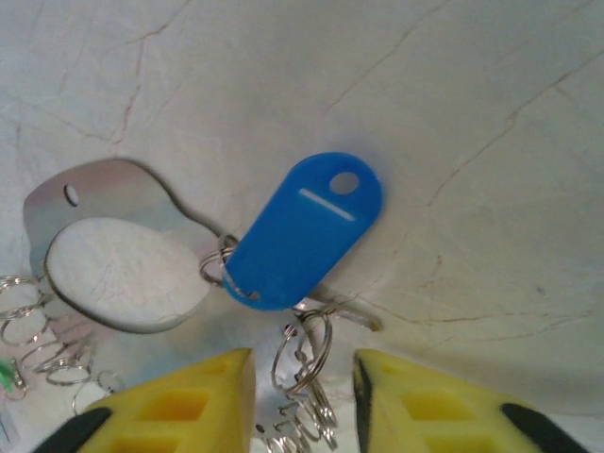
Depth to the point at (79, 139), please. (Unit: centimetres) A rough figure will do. approx. 13 centimetres
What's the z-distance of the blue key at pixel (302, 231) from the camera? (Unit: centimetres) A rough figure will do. approx. 8 centimetres
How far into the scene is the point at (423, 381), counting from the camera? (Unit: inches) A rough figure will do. approx. 3 inches
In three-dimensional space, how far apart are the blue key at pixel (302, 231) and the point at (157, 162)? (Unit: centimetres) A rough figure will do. approx. 6 centimetres
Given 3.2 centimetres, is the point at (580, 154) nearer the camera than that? no
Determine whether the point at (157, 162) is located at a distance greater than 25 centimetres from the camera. no
